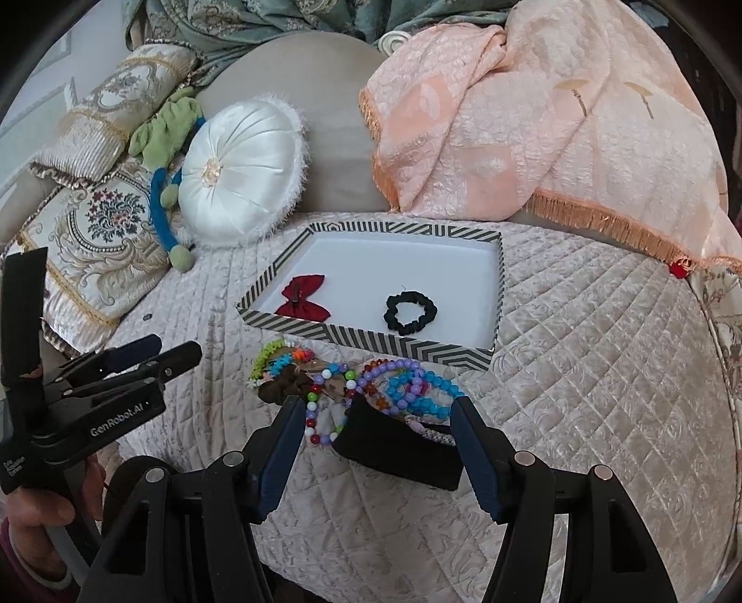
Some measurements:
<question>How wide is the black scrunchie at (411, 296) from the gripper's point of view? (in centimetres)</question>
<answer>6.3 cm.</answer>
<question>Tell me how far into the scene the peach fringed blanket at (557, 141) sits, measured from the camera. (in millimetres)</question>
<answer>319 mm.</answer>
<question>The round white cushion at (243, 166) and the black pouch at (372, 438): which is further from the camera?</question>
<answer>The round white cushion.</answer>
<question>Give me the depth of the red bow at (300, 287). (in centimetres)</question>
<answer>39.5 cm.</answer>
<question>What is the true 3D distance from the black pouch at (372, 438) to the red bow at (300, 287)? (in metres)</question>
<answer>0.251 m.</answer>
